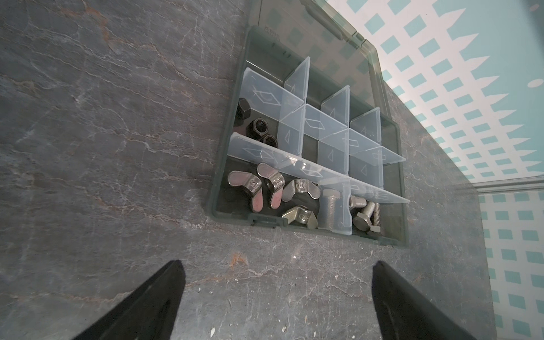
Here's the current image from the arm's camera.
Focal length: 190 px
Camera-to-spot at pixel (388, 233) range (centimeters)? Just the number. 30.9
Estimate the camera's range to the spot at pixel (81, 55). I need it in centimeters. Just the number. 16.5
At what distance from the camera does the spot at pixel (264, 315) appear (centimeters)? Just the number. 20.1
